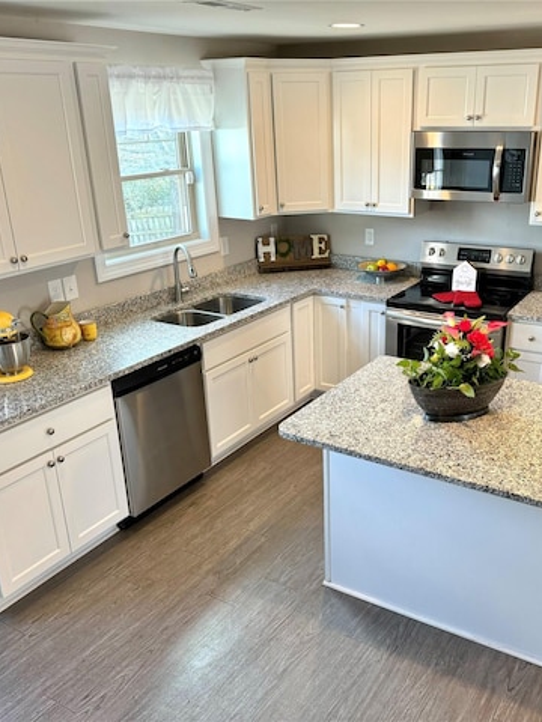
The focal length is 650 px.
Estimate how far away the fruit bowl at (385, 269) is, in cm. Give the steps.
Edges: (360, 273), (407, 267)
Actual size ≈ 32.6 cm
Size in pixels = √((407 - 360)² + (273 - 267)²) = 47 px
Distance = focal length × actual size / size in pixels = 650 × 32.6 / 47 = 450.9 cm
